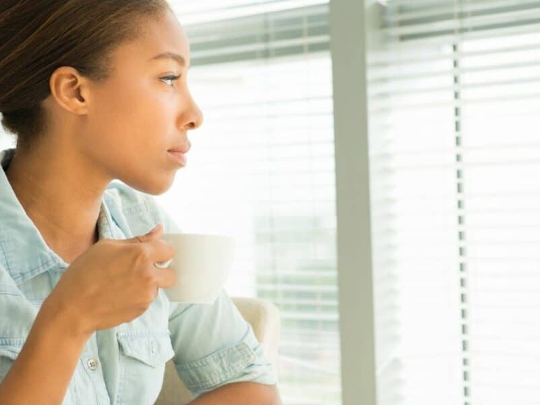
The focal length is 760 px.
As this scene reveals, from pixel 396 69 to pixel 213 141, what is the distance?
58 centimetres

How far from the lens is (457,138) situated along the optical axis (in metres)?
1.93

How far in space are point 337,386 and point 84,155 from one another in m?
1.15

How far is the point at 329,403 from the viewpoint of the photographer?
6.77 feet

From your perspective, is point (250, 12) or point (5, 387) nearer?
point (5, 387)

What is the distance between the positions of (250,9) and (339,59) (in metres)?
0.39

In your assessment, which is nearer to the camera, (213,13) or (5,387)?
(5,387)

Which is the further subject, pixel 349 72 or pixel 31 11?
pixel 349 72

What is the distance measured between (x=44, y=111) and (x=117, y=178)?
0.15 meters

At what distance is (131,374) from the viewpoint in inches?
46.4

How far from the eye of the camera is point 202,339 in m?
1.33

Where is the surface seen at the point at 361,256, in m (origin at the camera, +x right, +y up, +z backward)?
(0.22, -0.13, -1.88)

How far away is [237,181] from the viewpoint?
219cm

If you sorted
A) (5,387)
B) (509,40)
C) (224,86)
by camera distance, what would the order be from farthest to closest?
(224,86) > (509,40) > (5,387)

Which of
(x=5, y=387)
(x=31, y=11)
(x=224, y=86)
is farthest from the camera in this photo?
(x=224, y=86)

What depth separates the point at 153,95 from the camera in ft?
3.66

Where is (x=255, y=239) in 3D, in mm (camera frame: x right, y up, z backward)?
(-41, -104, -2150)

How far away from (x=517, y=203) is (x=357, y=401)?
24.6 inches

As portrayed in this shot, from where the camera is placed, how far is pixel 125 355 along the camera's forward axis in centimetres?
116

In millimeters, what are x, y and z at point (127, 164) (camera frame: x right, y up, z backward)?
(-209, 56, -1125)

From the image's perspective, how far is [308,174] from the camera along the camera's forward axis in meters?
2.06

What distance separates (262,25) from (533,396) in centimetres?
120

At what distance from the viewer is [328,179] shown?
204 cm
